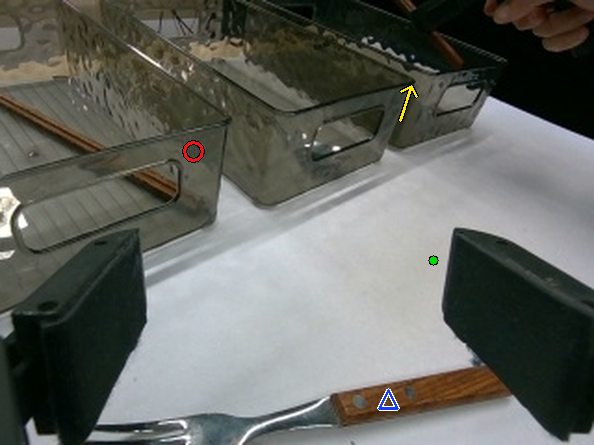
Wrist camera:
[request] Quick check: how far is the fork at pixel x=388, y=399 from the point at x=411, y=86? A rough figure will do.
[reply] About 24 cm.
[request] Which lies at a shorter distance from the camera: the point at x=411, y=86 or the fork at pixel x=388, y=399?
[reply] The fork at pixel x=388, y=399.
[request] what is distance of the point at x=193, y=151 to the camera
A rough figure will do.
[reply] About 21 cm.
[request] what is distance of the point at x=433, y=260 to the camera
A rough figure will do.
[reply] About 29 cm.
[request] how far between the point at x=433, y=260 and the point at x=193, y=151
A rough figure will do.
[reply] About 18 cm.
